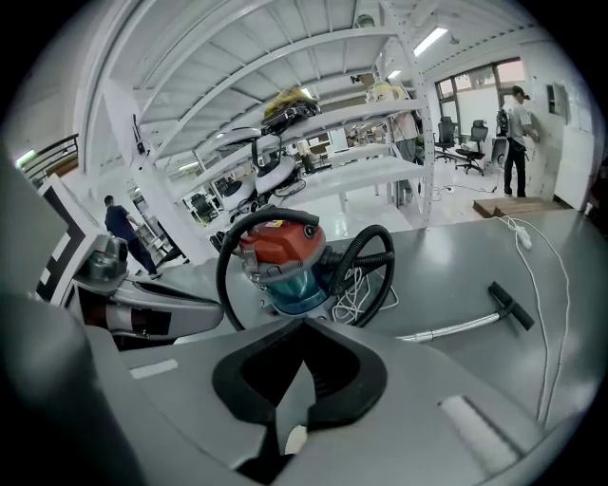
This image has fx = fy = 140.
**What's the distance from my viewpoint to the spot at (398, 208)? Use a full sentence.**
The estimated depth of the spot at (398, 208) from the camera is 51.2 inches.

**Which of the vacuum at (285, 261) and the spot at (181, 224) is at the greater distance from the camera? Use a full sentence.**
Of the two, the vacuum at (285, 261) and the spot at (181, 224), the farther is the spot at (181, 224).

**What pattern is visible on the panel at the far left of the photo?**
Black and white blocks

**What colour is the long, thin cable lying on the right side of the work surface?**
The cable is white.

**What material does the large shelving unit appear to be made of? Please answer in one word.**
Metal

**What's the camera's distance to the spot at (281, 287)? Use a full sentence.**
Seen from the camera, the spot at (281, 287) lies at a depth of 18.0 inches.

